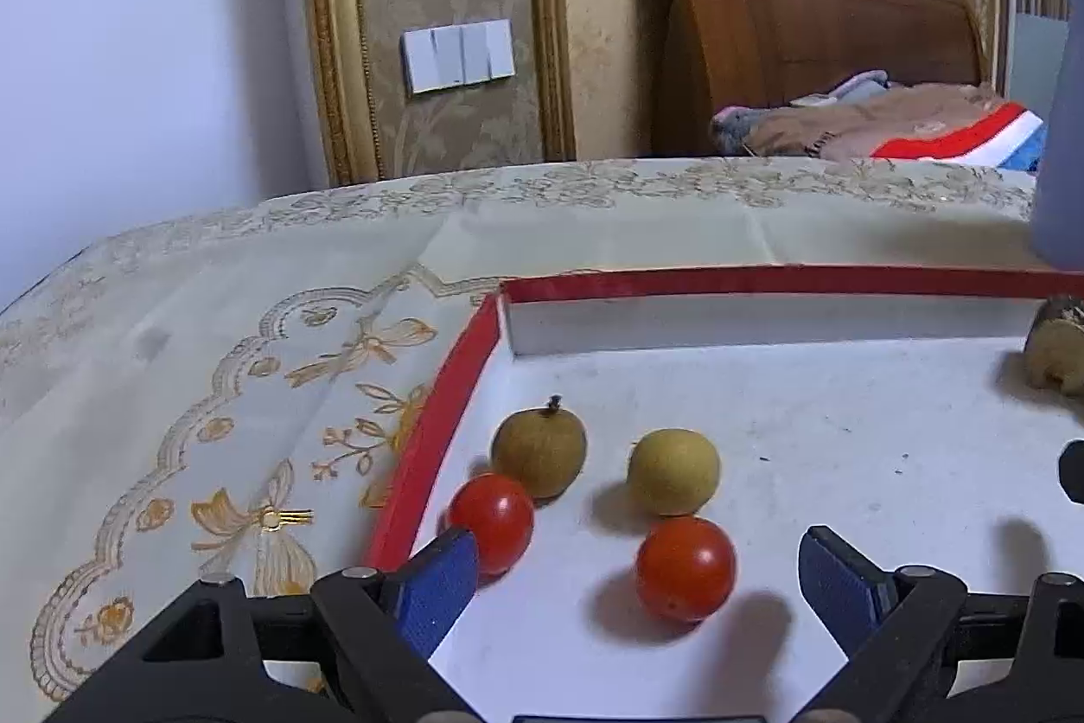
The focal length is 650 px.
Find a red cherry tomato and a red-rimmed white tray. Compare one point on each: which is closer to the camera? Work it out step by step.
Red cherry tomato: pixel (686, 561), depth: about 15.1 cm
Red-rimmed white tray: pixel (864, 401), depth: about 23.7 cm
Compare the depths: 15.1 < 23.7
Answer: red cherry tomato
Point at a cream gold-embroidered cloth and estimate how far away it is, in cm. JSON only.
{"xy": [206, 393], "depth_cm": 25.9}
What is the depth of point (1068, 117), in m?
0.33
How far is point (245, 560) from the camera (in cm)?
16.9
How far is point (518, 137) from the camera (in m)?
0.94
